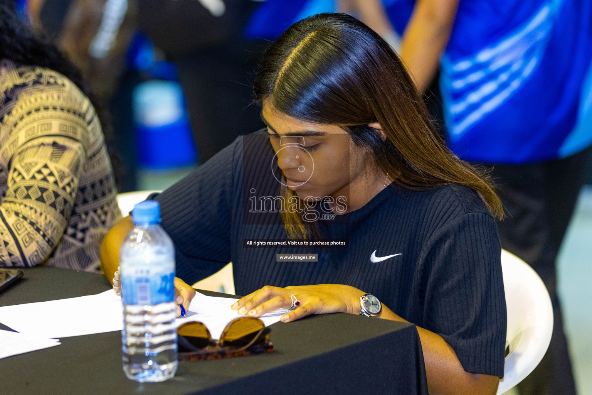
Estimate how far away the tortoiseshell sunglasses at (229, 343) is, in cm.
351.2
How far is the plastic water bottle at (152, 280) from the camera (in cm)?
346.1
